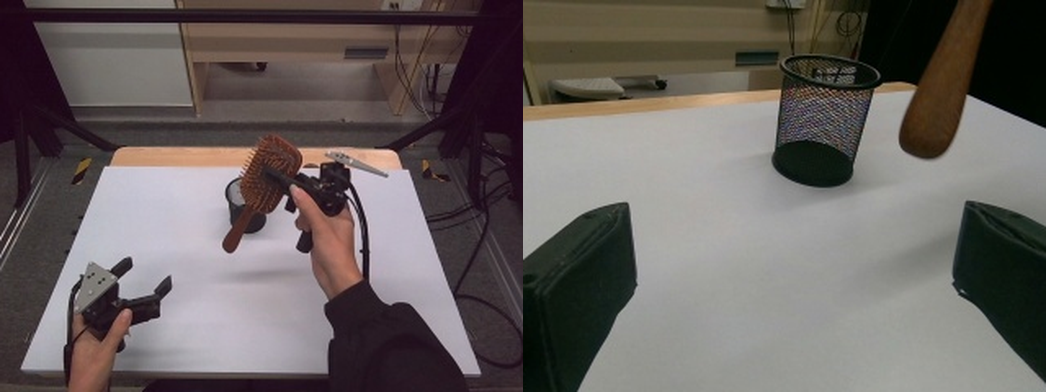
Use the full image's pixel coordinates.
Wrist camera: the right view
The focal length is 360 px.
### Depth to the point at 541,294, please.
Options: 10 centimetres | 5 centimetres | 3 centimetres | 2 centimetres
5 centimetres

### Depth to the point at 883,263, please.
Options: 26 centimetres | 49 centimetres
26 centimetres

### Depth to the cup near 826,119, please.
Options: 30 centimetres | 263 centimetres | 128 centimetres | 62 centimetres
30 centimetres

